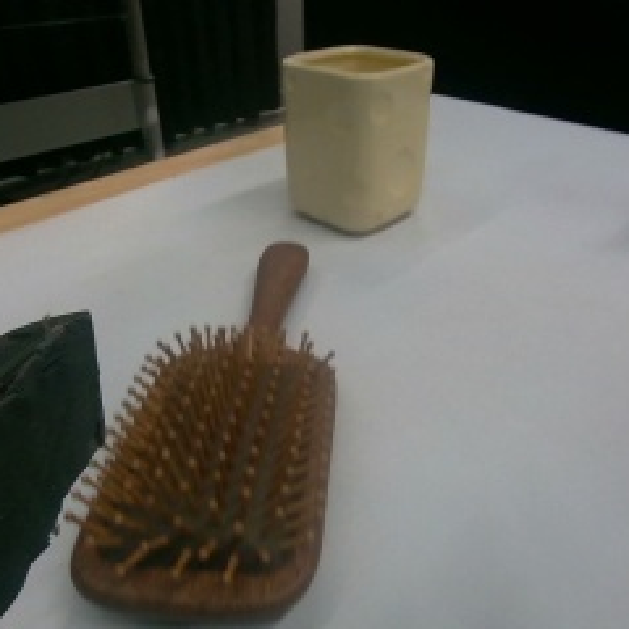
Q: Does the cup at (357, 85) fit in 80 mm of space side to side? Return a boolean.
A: false
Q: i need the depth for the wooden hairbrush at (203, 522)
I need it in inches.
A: 7.1 in
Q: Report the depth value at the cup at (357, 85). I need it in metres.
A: 0.344 m
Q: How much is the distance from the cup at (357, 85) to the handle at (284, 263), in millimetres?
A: 117 mm
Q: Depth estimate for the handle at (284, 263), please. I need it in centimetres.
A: 33.9 cm
